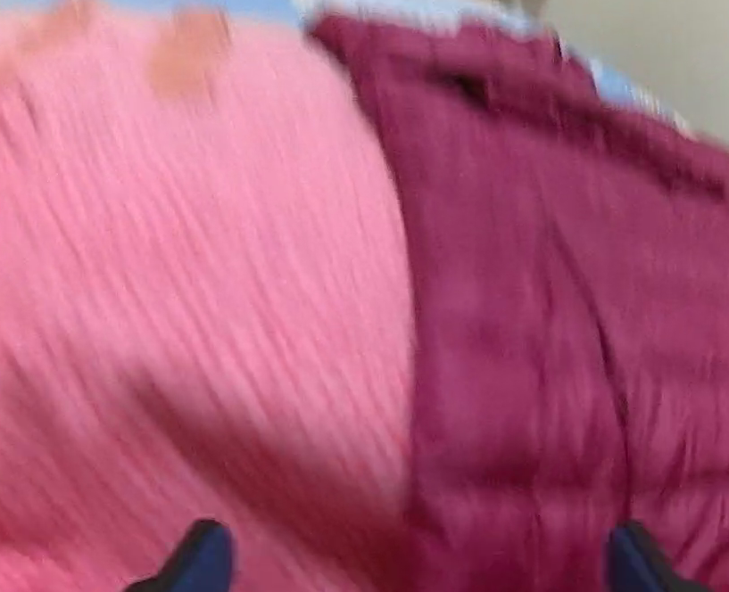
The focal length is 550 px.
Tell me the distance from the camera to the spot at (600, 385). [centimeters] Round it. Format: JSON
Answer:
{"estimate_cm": 17}
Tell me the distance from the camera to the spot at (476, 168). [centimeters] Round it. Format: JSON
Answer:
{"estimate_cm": 25}
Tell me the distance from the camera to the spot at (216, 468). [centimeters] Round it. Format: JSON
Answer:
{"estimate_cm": 14}
